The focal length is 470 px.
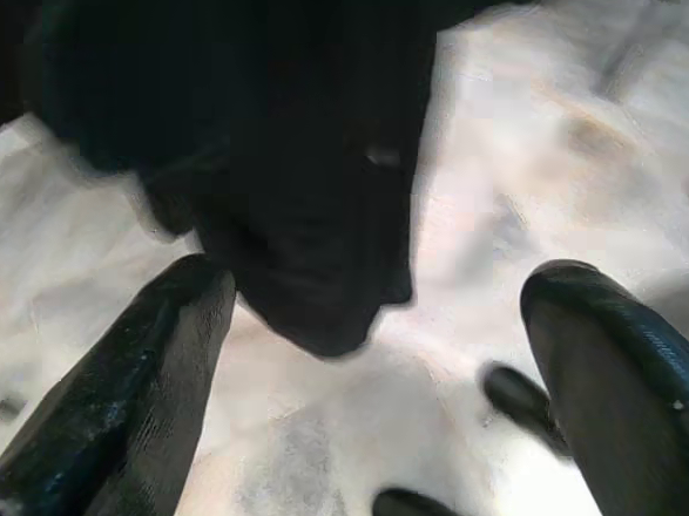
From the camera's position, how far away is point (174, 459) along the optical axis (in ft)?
0.231

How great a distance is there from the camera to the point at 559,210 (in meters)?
0.850

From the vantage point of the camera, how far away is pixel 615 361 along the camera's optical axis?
7.0 centimetres

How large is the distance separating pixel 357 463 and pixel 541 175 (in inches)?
23.71

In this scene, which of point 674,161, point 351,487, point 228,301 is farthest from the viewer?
point 674,161

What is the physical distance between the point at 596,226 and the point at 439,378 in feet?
1.336

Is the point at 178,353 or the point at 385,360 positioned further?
the point at 385,360

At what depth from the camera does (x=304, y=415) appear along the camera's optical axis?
2.314 feet

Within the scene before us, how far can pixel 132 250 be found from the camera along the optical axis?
2.719ft

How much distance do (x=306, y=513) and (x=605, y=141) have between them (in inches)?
32.97

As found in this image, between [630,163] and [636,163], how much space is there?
0.011 metres

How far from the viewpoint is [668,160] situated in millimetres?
884

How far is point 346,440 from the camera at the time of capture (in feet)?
2.239

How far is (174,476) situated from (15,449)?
2.4 cm

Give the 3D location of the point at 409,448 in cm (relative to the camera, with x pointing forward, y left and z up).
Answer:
(67.5, -9.3, -27.4)

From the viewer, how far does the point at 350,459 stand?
67.2 centimetres

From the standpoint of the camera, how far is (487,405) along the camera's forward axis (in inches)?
27.10

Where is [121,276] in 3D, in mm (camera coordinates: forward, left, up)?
(816, 389, -32)

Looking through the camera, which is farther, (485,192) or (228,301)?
(485,192)

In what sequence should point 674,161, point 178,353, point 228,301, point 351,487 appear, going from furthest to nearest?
1. point 674,161
2. point 351,487
3. point 228,301
4. point 178,353

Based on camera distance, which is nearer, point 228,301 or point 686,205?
point 228,301

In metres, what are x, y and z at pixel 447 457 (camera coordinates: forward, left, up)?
(0.666, -0.146, -0.283)

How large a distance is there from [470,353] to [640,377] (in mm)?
690
